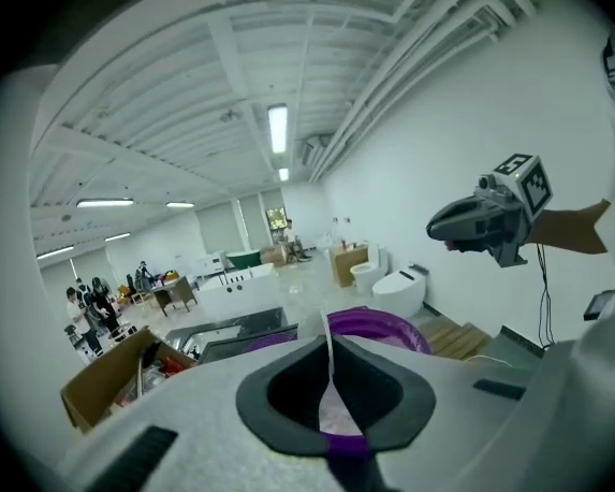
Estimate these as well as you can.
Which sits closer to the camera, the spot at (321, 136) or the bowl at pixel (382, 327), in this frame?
bowl at pixel (382, 327)
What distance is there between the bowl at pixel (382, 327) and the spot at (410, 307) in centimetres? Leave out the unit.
191
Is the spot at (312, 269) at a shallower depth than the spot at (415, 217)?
No.
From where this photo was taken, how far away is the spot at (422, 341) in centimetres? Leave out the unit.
14
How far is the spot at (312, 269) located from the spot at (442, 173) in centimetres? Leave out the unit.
345
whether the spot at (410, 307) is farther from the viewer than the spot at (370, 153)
No.
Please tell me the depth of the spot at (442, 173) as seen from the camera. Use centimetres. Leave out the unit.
116
